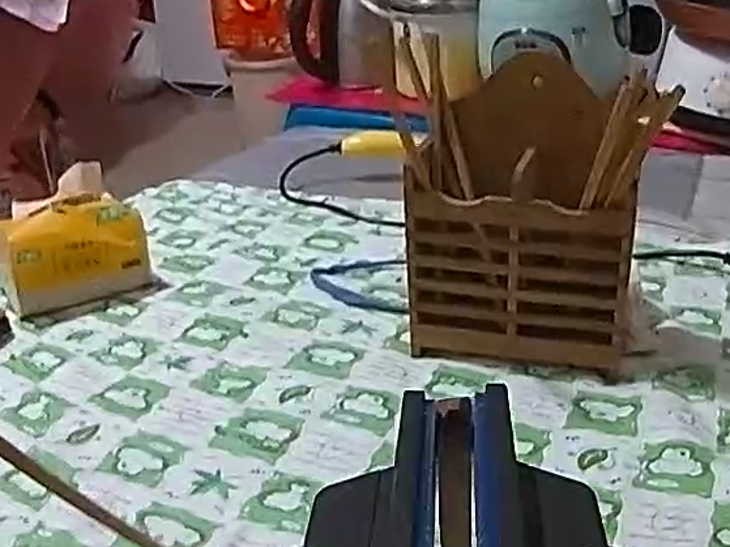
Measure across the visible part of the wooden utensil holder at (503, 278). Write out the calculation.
Real size ≈ 14.5 cm
Edges: (407, 267), (630, 281)
Size in the image = √((630 - 407)² + (281 - 267)²) = 223 px
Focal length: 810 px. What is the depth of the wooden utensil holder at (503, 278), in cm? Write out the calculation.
Depth = focal length · real size / size in the image = 810 · 14.5 / 223 = 52.7 cm
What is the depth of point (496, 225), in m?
0.50
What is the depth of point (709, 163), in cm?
99.0
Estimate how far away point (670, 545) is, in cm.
36.0
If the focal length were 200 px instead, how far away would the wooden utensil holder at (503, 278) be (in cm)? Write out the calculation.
Depth = focal length · real size / size in the image = 200 · 14.5 / 223 = 13.0 cm
